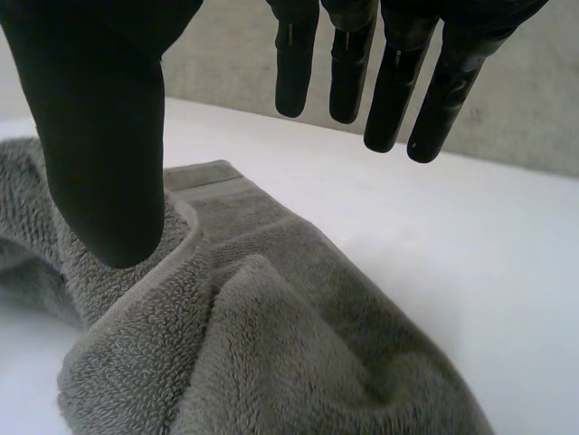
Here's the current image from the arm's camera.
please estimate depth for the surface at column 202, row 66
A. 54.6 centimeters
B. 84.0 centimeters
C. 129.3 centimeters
B
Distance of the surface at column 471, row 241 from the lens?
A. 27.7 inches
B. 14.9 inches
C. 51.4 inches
B
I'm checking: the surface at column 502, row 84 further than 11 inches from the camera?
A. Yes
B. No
A
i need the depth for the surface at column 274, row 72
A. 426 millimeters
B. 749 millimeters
B
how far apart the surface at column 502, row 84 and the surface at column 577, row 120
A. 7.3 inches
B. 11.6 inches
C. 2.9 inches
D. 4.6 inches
D
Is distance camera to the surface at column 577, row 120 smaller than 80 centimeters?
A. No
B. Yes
B
